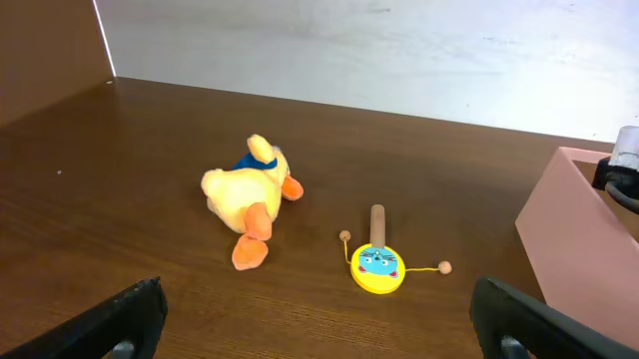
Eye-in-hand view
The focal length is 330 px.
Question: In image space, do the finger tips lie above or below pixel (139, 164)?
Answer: below

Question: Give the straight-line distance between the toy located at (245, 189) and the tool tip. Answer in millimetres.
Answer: 222 millimetres

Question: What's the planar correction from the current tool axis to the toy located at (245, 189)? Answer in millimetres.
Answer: 71 millimetres left, 70 millimetres down

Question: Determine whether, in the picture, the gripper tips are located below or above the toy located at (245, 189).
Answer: below

